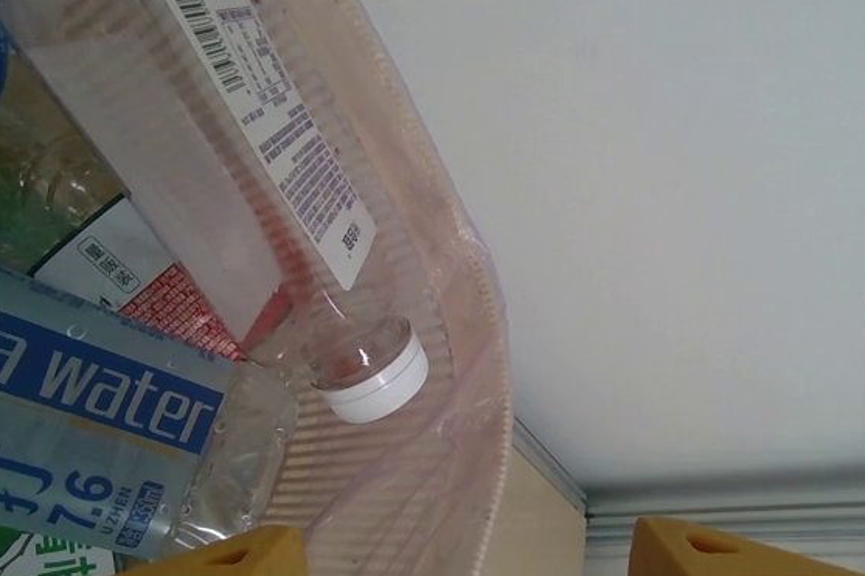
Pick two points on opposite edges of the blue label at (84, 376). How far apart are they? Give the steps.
Real size ≈ 1.6 cm
Endpoints: (72, 414), (95, 348)
Apparent size = √((95 − 72)² + (414 − 348)²) = 70 px
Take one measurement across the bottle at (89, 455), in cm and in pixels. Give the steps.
Real size ≈ 5.2 cm
Endpoints: (61, 536), (137, 324)
Apparent size = √((137 − 61)² + (536 − 324)²) = 225 px
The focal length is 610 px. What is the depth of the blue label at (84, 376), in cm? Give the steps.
Depth = focal length × real size / apparent size = 610 × 1.6 / 70 = 13.9 cm
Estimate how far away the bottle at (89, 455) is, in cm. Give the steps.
Depth = focal length × real size / apparent size = 610 × 5.2 / 225 = 14.1 cm
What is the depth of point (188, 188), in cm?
17.1
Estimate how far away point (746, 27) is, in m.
0.453
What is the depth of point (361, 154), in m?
0.209
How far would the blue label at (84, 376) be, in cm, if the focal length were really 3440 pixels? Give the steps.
Depth = focal length × real size / apparent size = 3440 × 1.6 / 70 = 78.6 cm
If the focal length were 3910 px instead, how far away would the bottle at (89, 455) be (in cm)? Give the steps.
Depth = focal length × real size / apparent size = 3910 × 5.2 / 225 = 90.4 cm
